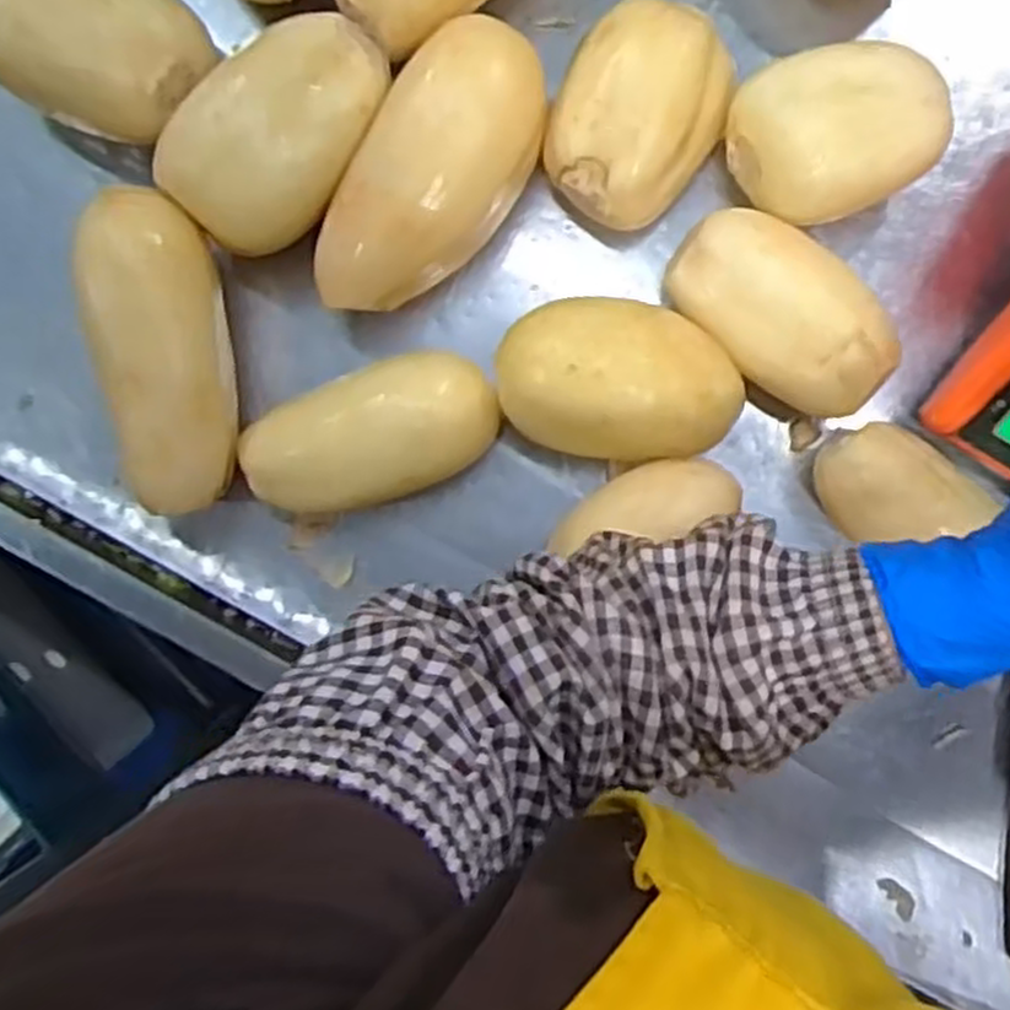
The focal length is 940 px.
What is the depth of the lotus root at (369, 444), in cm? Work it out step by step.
Endpoints: (248, 488), (492, 388)
True size ≈ 14.4 cm
Apparent size = √((492 - 248)² + (488 - 388)²) = 264 px
Distance from the camera = focal length × true size / apparent size = 940 × 14.4 / 264 = 51.3 cm
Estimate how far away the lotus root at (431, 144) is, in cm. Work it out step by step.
Endpoints: (504, 21), (347, 310)
True size ≈ 17.2 cm
Apparent size = √((504 - 347)² + (310 - 21)²) = 329 px
Distance from the camera = focal length × true size / apparent size = 940 × 17.2 / 329 = 49.1 cm
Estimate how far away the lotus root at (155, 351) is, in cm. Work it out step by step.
Endpoints: (128, 185), (192, 512)
True size ≈ 17.0 cm
Apparent size = √((192 - 128)² + (512 - 185)²) = 333 px
Distance from the camera = focal length × true size / apparent size = 940 × 17.0 / 333 = 48.0 cm
